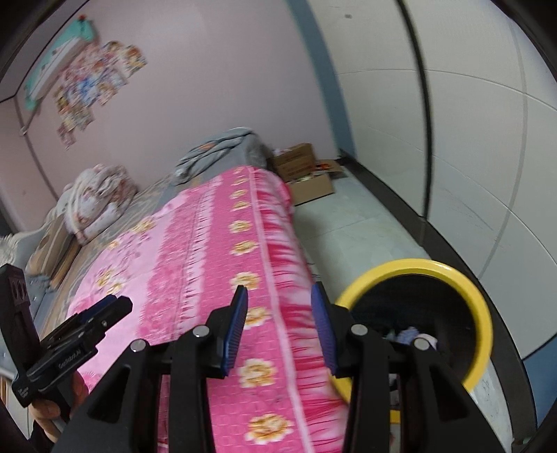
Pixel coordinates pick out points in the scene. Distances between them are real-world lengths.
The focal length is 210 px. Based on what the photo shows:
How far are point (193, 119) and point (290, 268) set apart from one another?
1.571 meters

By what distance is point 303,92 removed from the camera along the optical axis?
1.381 metres

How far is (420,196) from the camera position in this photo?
0.782 meters

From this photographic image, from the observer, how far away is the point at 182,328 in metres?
0.318

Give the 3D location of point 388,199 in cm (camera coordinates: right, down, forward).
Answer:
(64.9, -22.2, 113.9)

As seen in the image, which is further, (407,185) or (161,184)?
(161,184)

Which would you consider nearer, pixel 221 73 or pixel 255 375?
pixel 255 375

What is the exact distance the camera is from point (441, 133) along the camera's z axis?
48.8cm

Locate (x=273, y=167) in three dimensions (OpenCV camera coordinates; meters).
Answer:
(-0.038, -0.507, 1.501)

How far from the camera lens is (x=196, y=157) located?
117.0 centimetres

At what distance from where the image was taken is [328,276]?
1031mm

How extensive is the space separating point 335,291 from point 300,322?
0.695 meters

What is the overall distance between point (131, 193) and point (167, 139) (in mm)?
587

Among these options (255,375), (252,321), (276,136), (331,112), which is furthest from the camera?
(276,136)

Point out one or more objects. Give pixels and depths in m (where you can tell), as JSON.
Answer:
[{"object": "yellow-rimmed bin", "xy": [482, 310]}, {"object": "pink bedspread", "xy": [195, 265], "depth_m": 0.445}]

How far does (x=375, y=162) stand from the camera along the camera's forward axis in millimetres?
1119

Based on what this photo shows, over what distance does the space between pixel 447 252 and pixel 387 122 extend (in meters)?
0.629

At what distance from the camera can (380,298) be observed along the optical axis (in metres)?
0.354
